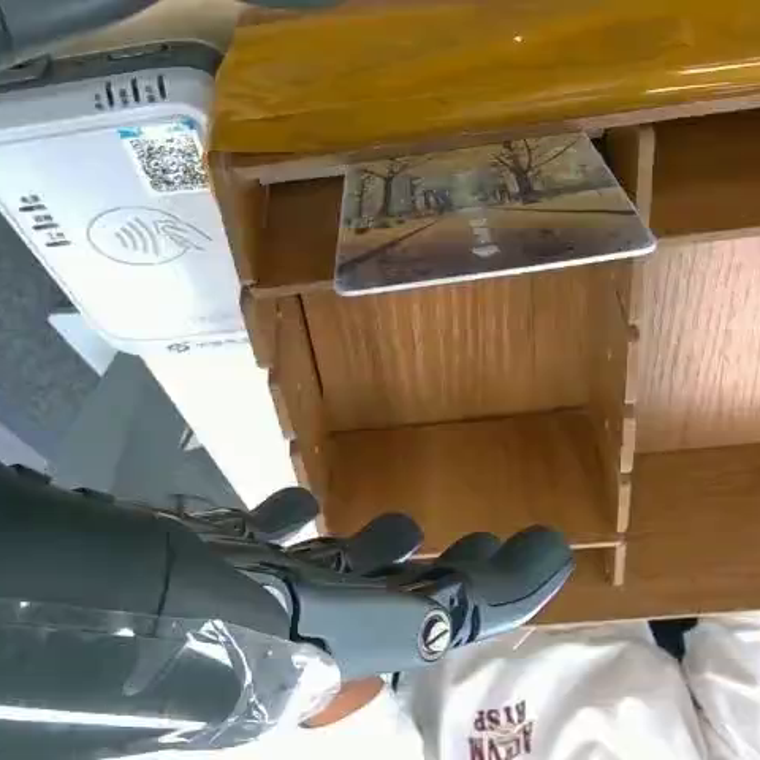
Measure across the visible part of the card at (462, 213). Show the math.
Real size: about 5.3 cm
Endpoints: (339, 231), (624, 190)
Apparent size = sqrt((624 - 339)^2 + (231 - 190)^2) = 288 px
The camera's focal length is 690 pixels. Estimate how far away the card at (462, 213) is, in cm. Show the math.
Depth = focal length * real size / apparent size = 690 * 5.3 / 288 = 12.7 cm
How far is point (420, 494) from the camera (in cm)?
24.0
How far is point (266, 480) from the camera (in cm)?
46.0
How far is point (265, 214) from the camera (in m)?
0.185
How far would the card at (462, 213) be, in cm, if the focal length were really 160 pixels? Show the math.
Depth = focal length * real size / apparent size = 160 * 5.3 / 288 = 2.9 cm
